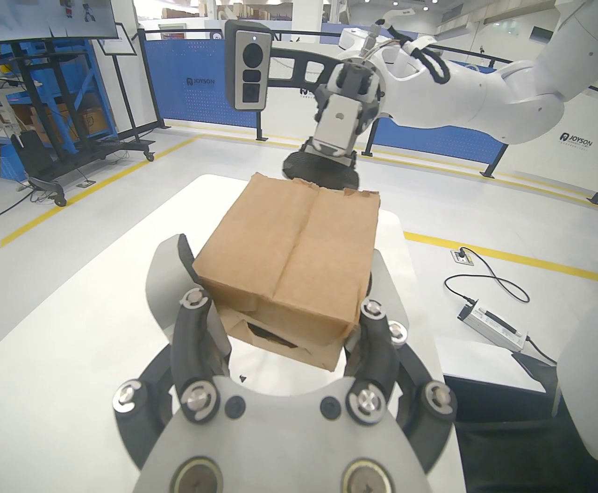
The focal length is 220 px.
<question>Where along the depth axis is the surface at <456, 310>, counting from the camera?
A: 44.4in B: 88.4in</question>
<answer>A</answer>
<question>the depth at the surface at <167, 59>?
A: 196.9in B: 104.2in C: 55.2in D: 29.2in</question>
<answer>B</answer>
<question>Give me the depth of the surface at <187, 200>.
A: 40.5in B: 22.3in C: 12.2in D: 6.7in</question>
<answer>B</answer>
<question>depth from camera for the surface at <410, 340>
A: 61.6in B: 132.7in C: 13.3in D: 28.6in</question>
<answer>C</answer>
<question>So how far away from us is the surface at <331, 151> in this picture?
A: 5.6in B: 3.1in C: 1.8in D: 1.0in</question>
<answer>A</answer>
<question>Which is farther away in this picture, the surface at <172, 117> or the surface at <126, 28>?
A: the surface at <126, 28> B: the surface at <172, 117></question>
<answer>B</answer>
